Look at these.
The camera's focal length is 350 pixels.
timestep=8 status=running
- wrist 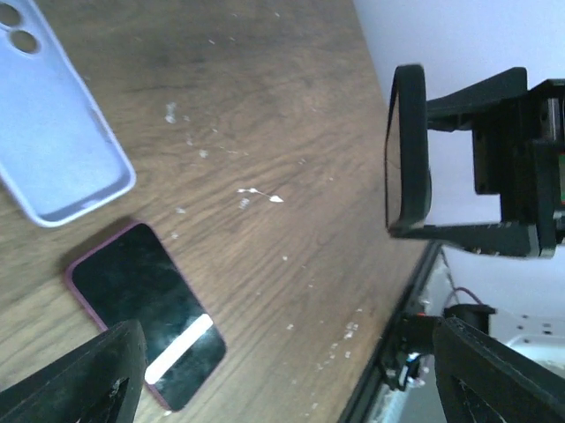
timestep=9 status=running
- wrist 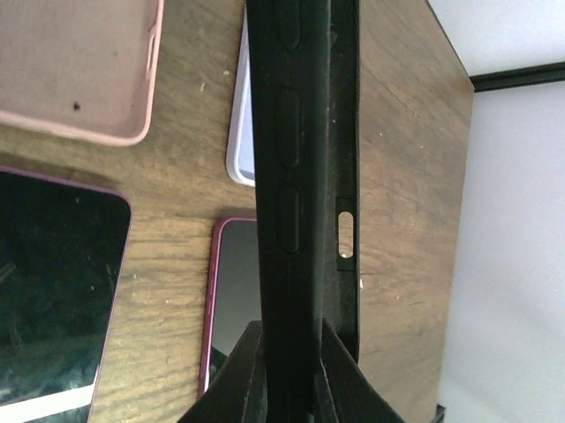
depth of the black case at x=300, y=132 about 54 millimetres
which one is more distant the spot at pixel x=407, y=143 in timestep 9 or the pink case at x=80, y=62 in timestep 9 the spot at pixel x=407, y=143 in timestep 9
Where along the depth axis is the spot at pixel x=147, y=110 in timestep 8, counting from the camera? about 297 millimetres
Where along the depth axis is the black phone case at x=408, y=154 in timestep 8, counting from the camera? about 173 millimetres
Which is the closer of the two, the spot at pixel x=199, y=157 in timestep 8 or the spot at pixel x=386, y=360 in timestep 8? the spot at pixel x=199, y=157 in timestep 8
